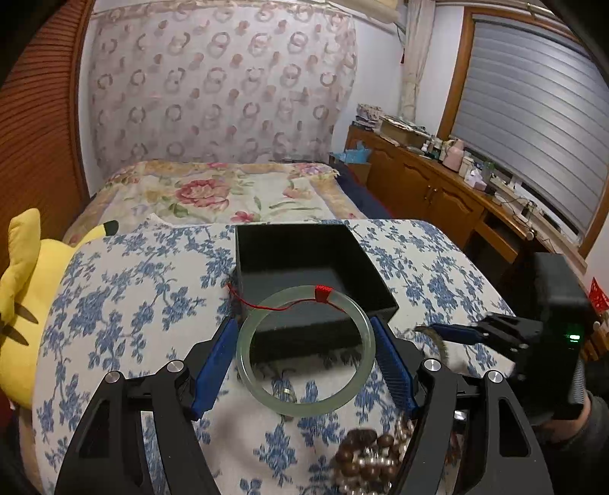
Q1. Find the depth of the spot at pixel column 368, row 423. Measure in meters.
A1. 0.157 meters

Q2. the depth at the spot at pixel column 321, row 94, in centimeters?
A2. 168.1 centimeters

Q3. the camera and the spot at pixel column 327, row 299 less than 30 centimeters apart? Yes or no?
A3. yes

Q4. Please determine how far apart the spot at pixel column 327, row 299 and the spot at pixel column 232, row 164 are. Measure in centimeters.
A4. 130.4 centimeters

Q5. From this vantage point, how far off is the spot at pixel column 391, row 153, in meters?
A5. 1.597 meters

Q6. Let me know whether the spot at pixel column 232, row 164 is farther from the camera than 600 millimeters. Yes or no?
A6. yes

